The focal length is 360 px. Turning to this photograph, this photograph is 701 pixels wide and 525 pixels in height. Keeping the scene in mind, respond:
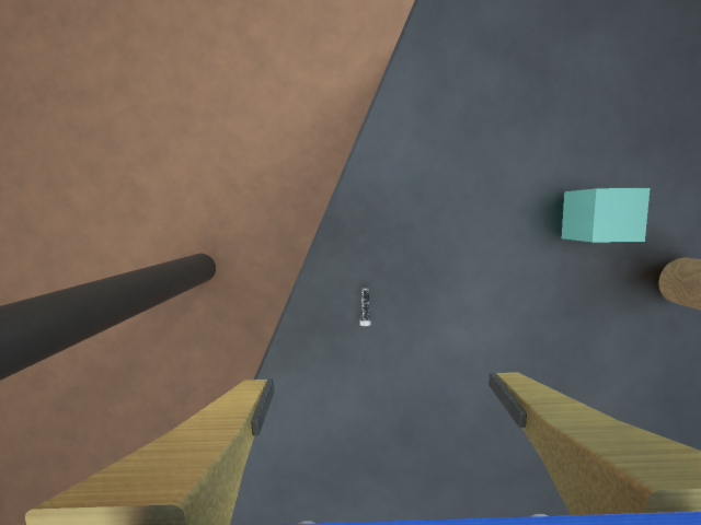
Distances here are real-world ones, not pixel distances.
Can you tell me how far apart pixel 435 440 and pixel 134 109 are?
3.949ft

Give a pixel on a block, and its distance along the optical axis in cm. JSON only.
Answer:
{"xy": [606, 214], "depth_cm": 19.2}

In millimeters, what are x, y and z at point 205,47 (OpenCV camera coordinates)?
(-414, -613, 1032)

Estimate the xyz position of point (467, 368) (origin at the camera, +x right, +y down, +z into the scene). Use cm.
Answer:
(7.5, 6.8, 23.2)

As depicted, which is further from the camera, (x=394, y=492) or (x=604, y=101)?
(x=394, y=492)

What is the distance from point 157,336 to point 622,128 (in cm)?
125.0

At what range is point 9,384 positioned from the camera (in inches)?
45.79

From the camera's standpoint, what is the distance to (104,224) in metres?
1.097

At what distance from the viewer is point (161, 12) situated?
101.9 cm

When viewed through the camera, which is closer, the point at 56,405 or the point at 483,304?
the point at 483,304

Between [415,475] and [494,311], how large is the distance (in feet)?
0.401

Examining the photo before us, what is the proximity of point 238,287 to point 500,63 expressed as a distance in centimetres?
103.3

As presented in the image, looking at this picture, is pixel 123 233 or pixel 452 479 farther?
pixel 123 233

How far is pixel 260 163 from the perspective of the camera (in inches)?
42.36

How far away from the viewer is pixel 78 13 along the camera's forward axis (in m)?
1.018

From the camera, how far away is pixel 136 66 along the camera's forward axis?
1.037 metres

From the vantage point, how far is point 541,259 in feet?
0.732

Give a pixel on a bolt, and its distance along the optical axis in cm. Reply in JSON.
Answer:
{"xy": [365, 307], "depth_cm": 22.1}

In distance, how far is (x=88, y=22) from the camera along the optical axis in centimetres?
102.1
